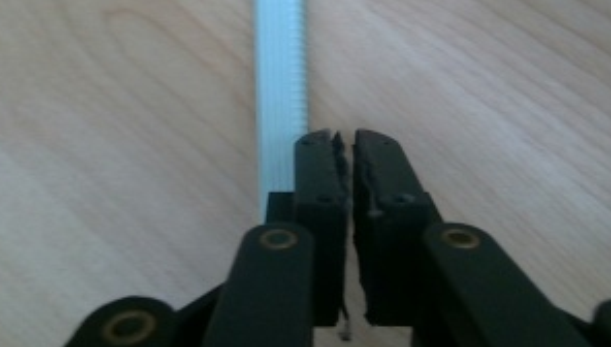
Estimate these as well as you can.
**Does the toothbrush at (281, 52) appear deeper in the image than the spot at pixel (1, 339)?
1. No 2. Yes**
1.

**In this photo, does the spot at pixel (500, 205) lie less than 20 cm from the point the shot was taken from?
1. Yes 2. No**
1.

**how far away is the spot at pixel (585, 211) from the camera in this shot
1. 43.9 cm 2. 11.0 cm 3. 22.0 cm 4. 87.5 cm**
2.

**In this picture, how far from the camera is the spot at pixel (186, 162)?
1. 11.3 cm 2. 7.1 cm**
1.

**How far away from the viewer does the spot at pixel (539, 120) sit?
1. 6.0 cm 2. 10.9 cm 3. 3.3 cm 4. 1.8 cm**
2.

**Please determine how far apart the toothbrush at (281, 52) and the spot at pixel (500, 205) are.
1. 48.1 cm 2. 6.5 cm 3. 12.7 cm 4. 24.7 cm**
2.

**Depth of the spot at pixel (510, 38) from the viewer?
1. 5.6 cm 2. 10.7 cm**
2.

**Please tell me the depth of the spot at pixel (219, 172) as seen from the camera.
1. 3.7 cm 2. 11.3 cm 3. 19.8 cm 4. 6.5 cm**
2.

